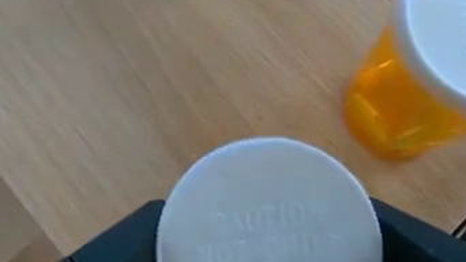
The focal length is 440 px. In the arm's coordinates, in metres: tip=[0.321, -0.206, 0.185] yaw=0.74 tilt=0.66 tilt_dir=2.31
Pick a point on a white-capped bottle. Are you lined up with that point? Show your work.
White-capped bottle: at (269, 246)
Spot straight below the gripper: (270, 216)
Offset right in the image ~ -0.002 m
Offset up in the image ~ -0.009 m
Image right, in the arm's axes = (cos(yaw), sin(yaw)) = (cos(0.74), sin(0.74)) = (0.738, 0.674)
Image up, in the arm's axes = (-sin(yaw), cos(yaw)) = (-0.674, 0.738)
Move = offset right * image right + offset up * image up = -0.002 * (0.738, 0.674) + (-0.009) * (-0.674, 0.738) = (0.005, -0.008) m
New position = tip + move = (0.321, -0.206) + (0.005, -0.008) = (0.326, -0.214) m
Length of the move = sqrt(0.005**2 + (-0.008)**2) = 0.009 m
Lined up (within 0.02 m)? 0.009 < 0.02, so yes
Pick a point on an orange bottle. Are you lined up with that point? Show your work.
Orange bottle: at (465, 45)
Spot straight below the gripper: (270, 216)
Offset right in the image ~ 0.042 m
Offset up in the image ~ 0.034 m
Image right, in the arm's axes = (cos(yaw), sin(yaw)) = (cos(0.74), sin(0.74)) = (0.738, 0.674)
Image up, in the arm's axes = (-sin(yaw), cos(yaw)) = (-0.674, 0.738)
Move = offset right * image right + offset up * image up = 0.042 * (0.738, 0.674) + 0.034 * (-0.674, 0.738) = (0.008, 0.053) m
New position = tip + move = (0.321, -0.206) + (0.008, 0.053) = (0.329, -0.153) m
Length of the move = sqrt(0.008**2 + 0.053**2) = 0.054 m
Lined up (within 0.02 m)? 0.054 >= 0.02, so no
